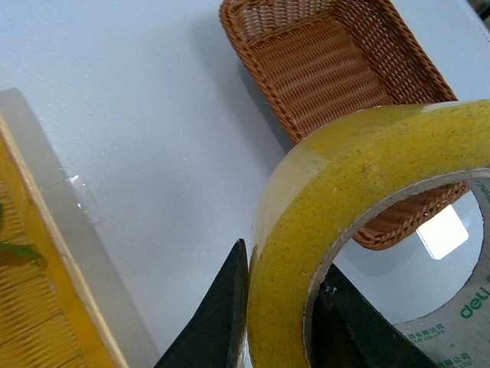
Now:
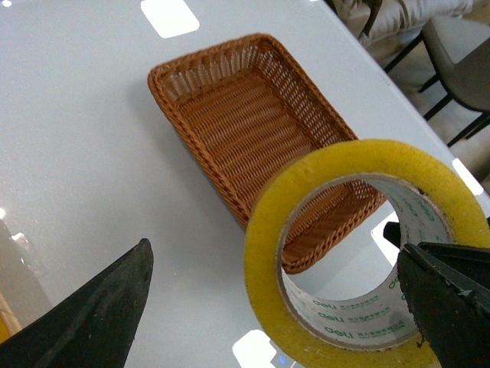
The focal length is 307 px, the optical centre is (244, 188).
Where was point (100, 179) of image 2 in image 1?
[160, 124]
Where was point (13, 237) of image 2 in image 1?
[70, 179]
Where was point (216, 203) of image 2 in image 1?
hidden
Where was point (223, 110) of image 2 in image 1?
[297, 56]
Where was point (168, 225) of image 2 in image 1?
[232, 182]
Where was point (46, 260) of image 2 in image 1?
[103, 207]
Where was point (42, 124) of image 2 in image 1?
[100, 58]
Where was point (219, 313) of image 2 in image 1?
hidden
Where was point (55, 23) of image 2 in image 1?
out of view
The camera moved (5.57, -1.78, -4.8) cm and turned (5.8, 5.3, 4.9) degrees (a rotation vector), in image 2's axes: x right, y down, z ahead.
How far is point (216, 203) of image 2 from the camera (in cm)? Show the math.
Match in image 1: hidden, so can't triangulate
Depth by eye ≈ 45.1 cm
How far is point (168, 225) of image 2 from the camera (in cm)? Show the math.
Match in image 1: (232, 182)
Lens distortion: small
Without the rotation = (232, 182) rotated by (-5.8, -5.3, -4.9) degrees = (204, 215)
Parallax in x = 204 - 168 = 36 px
Pixels from centre = 204 - 244 = -40 px
Depth = (focal length · move right - pixels from centre · move ahead) / parallax = (307 · 5.57 - (-40) · (-4.8)) / 36 = (1709.99 - 192) / 36 = 1517.99 / 36 = 42.2 cm
